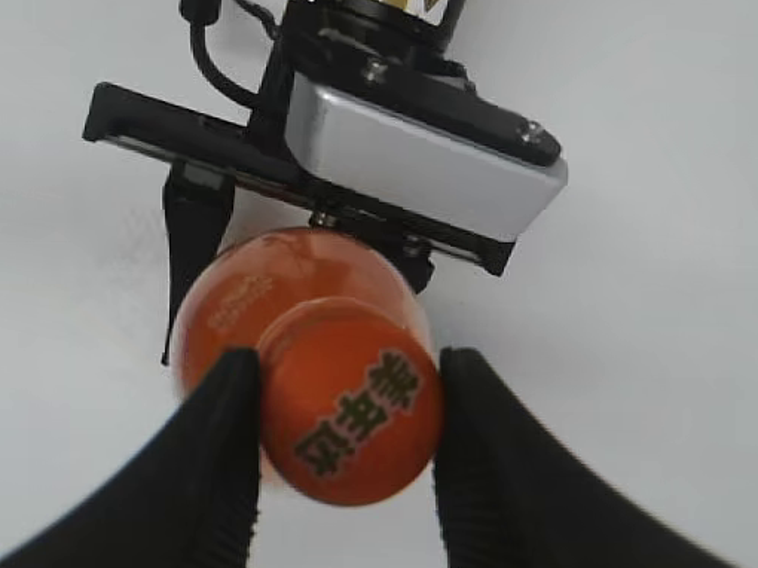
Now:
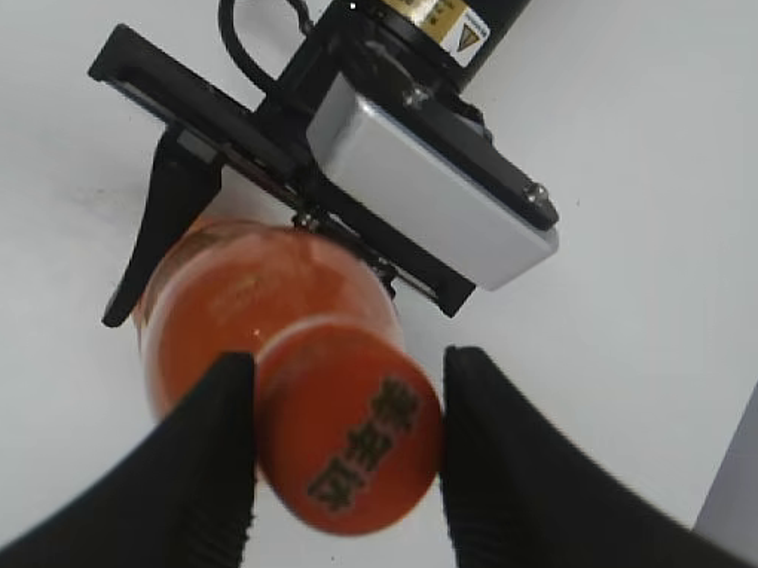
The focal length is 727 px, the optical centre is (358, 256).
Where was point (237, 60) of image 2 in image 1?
[216, 84]
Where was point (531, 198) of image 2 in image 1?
[525, 137]
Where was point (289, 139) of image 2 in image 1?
[277, 146]
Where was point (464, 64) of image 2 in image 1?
[437, 23]
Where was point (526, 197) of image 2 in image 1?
[521, 137]
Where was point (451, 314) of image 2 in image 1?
[498, 273]
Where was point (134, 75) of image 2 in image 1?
[126, 126]
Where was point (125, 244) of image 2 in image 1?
[171, 286]
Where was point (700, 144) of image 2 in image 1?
[726, 32]
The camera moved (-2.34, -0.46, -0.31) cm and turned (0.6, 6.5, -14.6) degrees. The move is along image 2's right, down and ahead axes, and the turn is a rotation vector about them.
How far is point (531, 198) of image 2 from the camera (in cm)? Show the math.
In image 1: (525, 137)
Lens distortion: small
Corrected for the turn = (525, 137) rotated by (-0.6, -6.5, 14.6) degrees = (464, 182)
Disparity in x = 464 - 531 = -67 px
Pixels from centre = 464 - 358 = 106 px
Depth = (focal length * move right - pixels from centre * move ahead) / disparity = (727 * (-2.34) - 106 * (-0.31)) / (-67) = (-1701.18 - (-32.86)) / (-67) = -1668.32 / (-67) = 24.9 cm
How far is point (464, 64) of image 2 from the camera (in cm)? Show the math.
In image 1: (437, 23)
Lens distortion: small
Corrected for the turn = (437, 23) rotated by (-0.6, -6.5, 14.6) degrees = (409, 50)
Disparity in x = 409 - 464 = -55 px
Pixels from centre = 409 - 358 = 51 px
Depth = (focal length * move right - pixels from centre * move ahead) / disparity = (727 * (-2.34) - 51 * (-0.31)) / (-55) = (-1701.18 - (-15.81)) / (-55) = -1685.37 / (-55) = 30.6 cm
